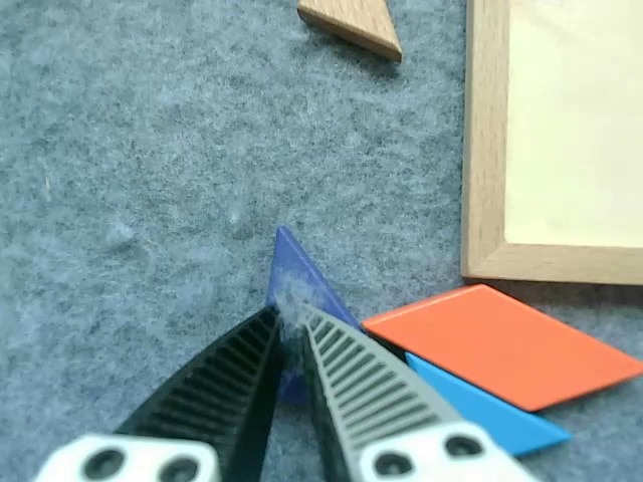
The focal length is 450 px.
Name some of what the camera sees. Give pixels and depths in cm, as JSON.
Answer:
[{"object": "orange parallelogram", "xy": [502, 344], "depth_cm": 11.8}, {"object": "dark blue triangle", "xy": [293, 269], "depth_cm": 12.5}, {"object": "light blue triangle", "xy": [494, 414], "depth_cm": 11.8}, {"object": "small wooden triangle", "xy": [352, 22], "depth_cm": 12.6}]

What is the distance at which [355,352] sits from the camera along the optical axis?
0.334ft

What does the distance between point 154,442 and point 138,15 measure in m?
0.13

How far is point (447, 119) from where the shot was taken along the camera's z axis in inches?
5.18

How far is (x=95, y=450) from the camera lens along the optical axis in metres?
0.07

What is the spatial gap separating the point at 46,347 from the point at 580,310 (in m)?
0.15

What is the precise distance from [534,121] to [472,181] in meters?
0.03

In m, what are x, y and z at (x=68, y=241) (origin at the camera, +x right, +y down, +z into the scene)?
(-0.076, 0.000, 0.137)

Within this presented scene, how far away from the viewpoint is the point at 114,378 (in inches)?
5.24

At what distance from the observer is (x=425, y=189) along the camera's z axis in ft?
0.43

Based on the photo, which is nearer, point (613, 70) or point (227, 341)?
point (227, 341)

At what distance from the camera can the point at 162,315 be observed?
0.438 ft

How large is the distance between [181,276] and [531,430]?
104mm

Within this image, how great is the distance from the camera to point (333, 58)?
135 millimetres

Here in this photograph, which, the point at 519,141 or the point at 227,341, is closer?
the point at 227,341

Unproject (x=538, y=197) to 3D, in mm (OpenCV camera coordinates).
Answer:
(60, -12, 126)

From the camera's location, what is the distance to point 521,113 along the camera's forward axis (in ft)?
0.42

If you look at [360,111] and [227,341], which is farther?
[360,111]
